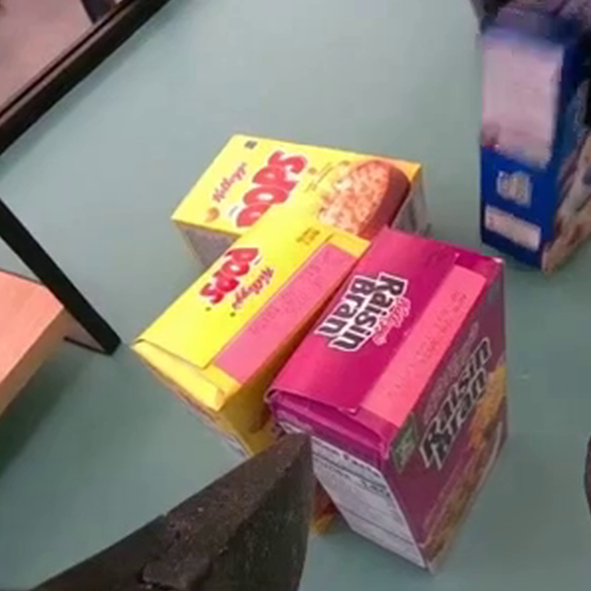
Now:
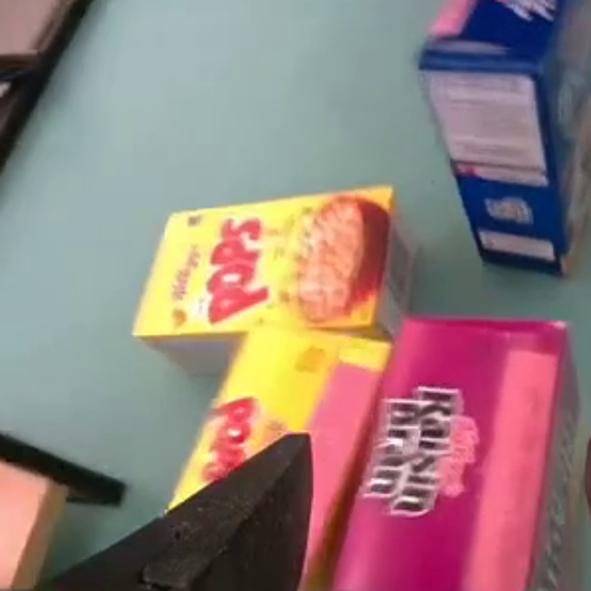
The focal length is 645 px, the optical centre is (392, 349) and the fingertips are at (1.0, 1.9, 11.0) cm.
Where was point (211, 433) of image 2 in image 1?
[217, 266]
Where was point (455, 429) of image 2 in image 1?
[395, 304]
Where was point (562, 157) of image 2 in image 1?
[567, 150]
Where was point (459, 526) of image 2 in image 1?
[375, 364]
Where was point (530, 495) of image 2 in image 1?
[433, 359]
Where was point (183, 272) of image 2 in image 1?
[227, 181]
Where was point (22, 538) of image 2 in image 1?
[25, 346]
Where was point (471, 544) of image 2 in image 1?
[379, 377]
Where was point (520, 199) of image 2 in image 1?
[525, 178]
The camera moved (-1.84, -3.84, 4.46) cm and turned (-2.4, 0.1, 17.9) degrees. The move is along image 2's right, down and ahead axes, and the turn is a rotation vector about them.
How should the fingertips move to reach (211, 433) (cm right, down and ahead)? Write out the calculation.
Match in image 1: (217, 266)
Lens distortion: small
Without the rotation = (217, 266) rotated by (2.4, -0.1, -17.9) degrees = (194, 297)
Disparity in y = 297 - 433 = -136 px
Pixels from centre = 297 - 349 = -52 px
Depth = (focal length * move down - pixels from centre * move ahead) / disparity = (645 * (-3.84) - (-52) * 4.46) / (-136) = (-2476.8 - (-231.92)) / (-136) = -2244.88 / (-136) = 16.5 cm
Right of the camera = (x - centre x) * depth / focal length = (211 - 392) * 16.5 / 645 = -4.6 cm
Down from the camera = (y - centre y) * depth / focal length = (433 - 349) * 16.5 / 645 = 2.1 cm
Offset = (right, down, depth) - fingertips = (-4.6, 2.1, 16.5) - (1.0, 1.9, 11.0) = (-5.6, 0.2, 5.5) cm
Would the fingertips close on that exact spot? no
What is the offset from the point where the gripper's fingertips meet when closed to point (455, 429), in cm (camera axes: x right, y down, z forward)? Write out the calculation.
Match in image 1: (395, 304)
Lens distortion: small
Without the rotation = (395, 304) rotated by (2.4, -0.1, -17.9) degrees = (376, 279)
Disparity in y = 279 - 429 = -150 px
Pixels from centre = 279 - 349 = -70 px
Depth = (focal length * move down - pixels from centre * move ahead) / disparity = (645 * (-3.84) - (-70) * 4.46) / (-150) = (-2476.8 - (-312.2)) / (-150) = -2164.6 / (-150) = 14.4 cm
Right of the camera = (x - centre x) * depth / focal length = (455 - 392) * 14.4 / 645 = 1.4 cm
Down from the camera = (y - centre y) * depth / focal length = (429 - 349) * 14.4 / 645 = 1.8 cm
Offset = (right, down, depth) - fingertips = (1.4, 1.8, 14.4) - (1.0, 1.9, 11.0) = (0.4, -0.1, 3.4) cm
Would the fingertips close on that exact spot? no
